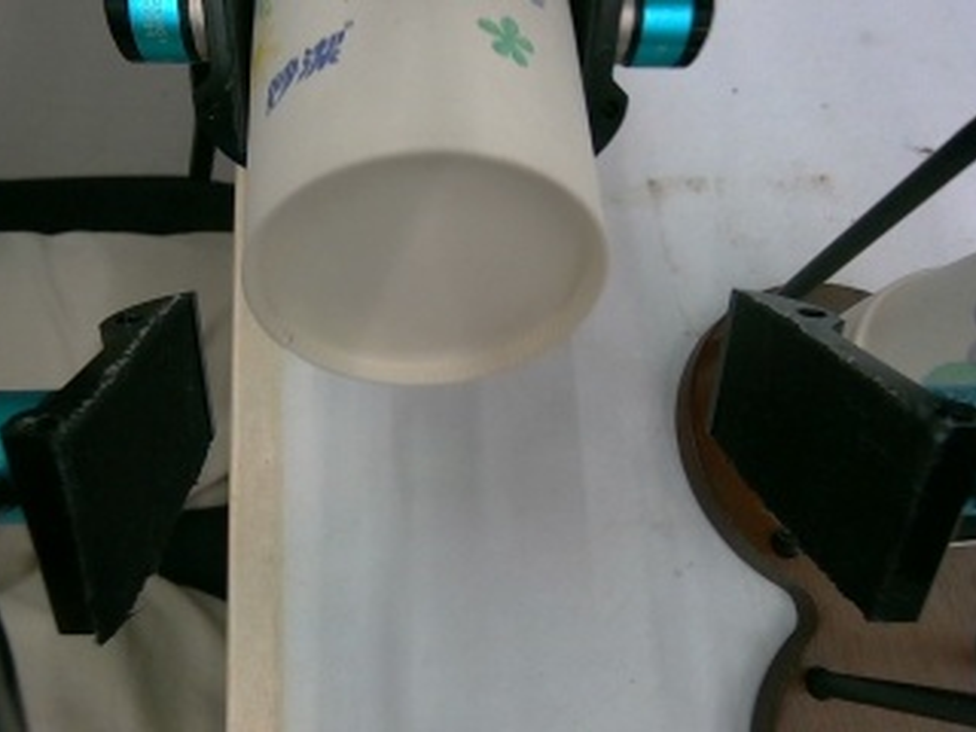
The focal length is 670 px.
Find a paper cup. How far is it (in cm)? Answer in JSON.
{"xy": [425, 254], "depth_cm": 9.6}
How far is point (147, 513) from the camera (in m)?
0.09
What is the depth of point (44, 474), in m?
0.07
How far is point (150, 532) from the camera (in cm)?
8.6
